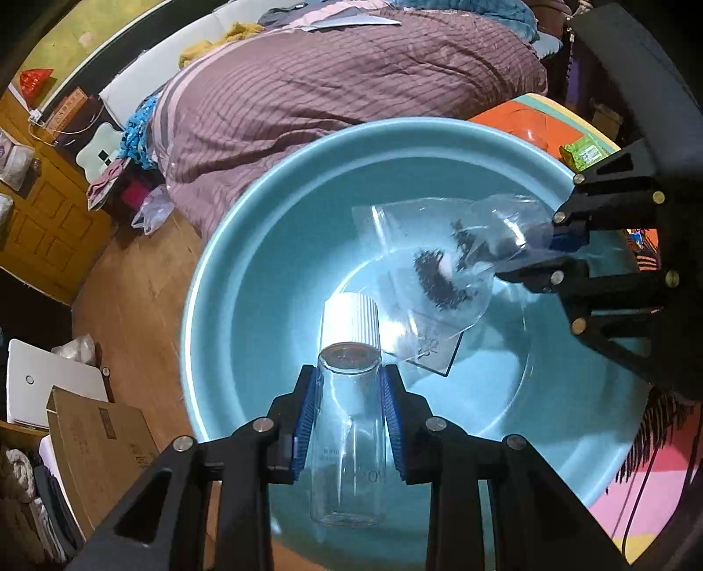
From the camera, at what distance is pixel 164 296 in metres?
1.03

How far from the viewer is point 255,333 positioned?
171 millimetres

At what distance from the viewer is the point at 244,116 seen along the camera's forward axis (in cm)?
35.0

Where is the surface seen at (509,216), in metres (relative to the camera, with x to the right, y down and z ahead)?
(0.089, -0.047, 0.122)

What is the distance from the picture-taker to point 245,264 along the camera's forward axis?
0.545 feet

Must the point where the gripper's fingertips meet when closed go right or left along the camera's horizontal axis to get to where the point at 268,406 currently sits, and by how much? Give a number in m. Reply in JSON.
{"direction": "left", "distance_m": 0.048}

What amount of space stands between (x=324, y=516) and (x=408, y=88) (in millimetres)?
601

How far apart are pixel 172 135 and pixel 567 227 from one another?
712mm

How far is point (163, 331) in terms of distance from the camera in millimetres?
961

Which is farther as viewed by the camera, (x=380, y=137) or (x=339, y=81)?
(x=339, y=81)

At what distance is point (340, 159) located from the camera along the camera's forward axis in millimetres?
169

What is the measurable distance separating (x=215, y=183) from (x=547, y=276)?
45.2 cm

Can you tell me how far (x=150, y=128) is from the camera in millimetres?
605

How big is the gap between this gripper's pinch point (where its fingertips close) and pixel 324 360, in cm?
2.3

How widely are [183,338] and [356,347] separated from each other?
98 mm

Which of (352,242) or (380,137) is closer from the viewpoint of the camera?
(380,137)

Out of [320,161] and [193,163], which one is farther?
[193,163]

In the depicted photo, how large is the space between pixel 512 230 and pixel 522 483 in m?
0.12

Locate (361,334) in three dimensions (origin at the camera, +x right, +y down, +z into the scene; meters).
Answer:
(0.006, 0.012, 0.109)

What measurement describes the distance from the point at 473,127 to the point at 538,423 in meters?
0.20

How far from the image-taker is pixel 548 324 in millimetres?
158

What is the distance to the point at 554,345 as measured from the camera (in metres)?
0.15

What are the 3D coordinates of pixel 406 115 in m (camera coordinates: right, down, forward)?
(0.105, -0.332, 0.384)

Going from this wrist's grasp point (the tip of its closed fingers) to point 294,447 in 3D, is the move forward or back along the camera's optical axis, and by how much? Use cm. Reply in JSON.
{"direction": "back", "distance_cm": 6.1}

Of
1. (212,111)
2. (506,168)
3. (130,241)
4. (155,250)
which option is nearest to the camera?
(506,168)

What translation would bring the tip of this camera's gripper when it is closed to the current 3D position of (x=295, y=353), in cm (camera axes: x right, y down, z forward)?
(-3.8, 0.3, 6.8)

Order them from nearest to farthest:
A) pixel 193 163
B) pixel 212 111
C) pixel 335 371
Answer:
1. pixel 335 371
2. pixel 212 111
3. pixel 193 163
